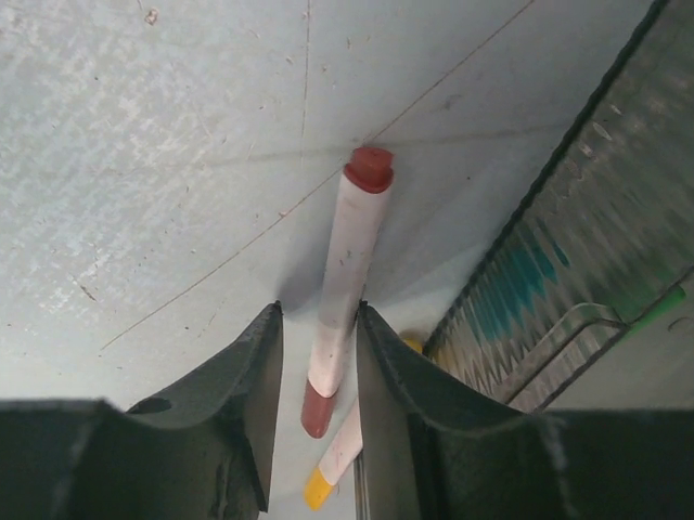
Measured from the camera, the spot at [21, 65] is 9.7 cm away.
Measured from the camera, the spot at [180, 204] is 12.3 cm away.
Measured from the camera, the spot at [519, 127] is 11.8 cm away.
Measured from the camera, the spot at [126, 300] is 14.4 cm away.
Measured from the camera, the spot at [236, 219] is 12.8 cm away.
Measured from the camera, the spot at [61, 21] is 9.3 cm away.
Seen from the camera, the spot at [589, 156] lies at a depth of 11.0 cm.
